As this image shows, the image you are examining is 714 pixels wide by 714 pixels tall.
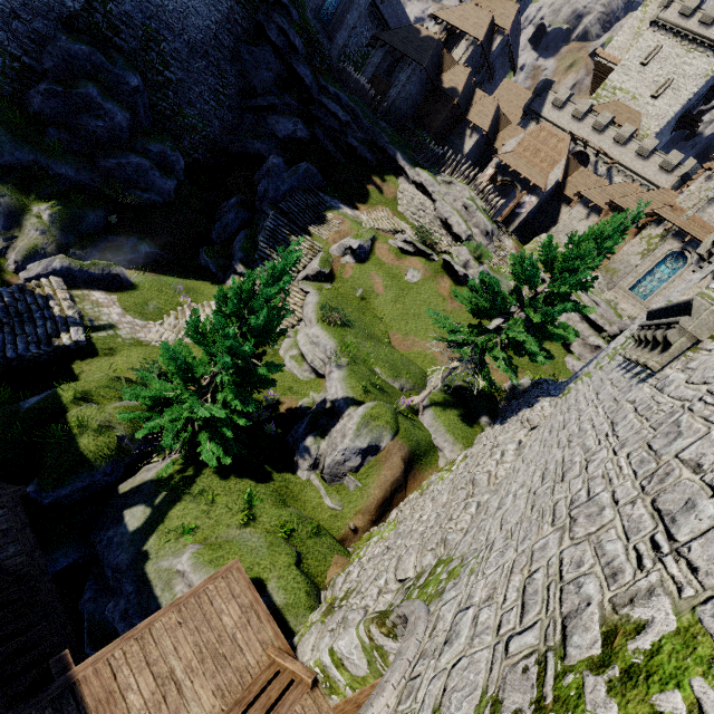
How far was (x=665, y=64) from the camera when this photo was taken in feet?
144

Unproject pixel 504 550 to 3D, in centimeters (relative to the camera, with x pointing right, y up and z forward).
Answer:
(206, -270, 498)

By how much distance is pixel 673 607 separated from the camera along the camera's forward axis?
218cm

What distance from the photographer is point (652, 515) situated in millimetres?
3102

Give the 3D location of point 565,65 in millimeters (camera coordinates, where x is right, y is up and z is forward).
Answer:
(45751, 64149, 78500)

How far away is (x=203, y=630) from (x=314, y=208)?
2598 centimetres

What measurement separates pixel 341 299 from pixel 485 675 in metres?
20.0

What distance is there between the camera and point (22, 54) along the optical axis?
61.1 feet

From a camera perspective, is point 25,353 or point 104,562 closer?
point 104,562

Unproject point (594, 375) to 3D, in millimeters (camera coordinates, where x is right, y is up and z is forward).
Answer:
(7943, -617, 11961)

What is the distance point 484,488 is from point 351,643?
15.1ft

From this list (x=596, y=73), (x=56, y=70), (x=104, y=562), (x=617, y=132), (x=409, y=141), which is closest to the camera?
(x=104, y=562)

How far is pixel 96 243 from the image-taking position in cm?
2038

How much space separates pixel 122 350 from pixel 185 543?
9.15m

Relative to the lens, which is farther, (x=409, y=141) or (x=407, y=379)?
(x=409, y=141)

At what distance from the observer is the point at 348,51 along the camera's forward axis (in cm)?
4391

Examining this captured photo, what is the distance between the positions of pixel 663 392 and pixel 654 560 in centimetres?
395

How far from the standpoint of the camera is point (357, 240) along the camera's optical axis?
2395 centimetres

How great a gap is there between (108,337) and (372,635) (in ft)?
49.7

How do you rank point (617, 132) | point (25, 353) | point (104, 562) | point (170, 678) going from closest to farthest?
point (170, 678) < point (104, 562) < point (25, 353) < point (617, 132)

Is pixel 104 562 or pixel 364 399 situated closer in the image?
pixel 104 562

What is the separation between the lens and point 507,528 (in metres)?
5.70

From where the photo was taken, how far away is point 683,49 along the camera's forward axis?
43.1m
